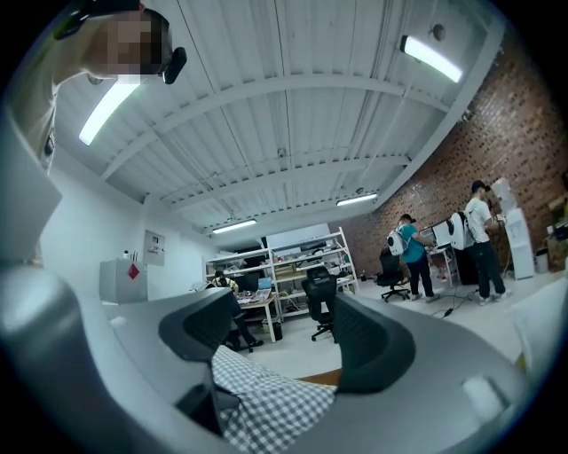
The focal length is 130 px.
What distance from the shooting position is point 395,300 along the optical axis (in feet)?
5.362

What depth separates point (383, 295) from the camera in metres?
1.950

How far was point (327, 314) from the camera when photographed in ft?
4.718
